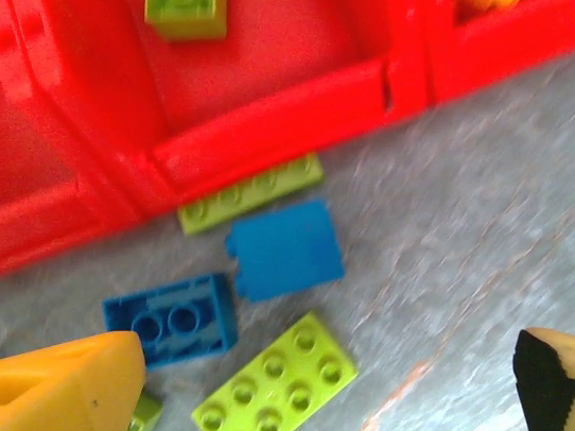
Question: Which direction, right or left as seen in the image, should the lime green studded plastic brick located at (305, 368) be nudged to get it closer to the blue brick located at (185, 321)?
Answer: left

Question: Someone meant to say 'the left one' of the blue brick located at (185, 321) and the lime green studded plastic brick located at (305, 368), as the camera sees them, but said 'the right one' by mistake. Which did they intend, the blue brick located at (185, 321) or the lime green studded plastic brick located at (305, 368)?
Answer: the blue brick

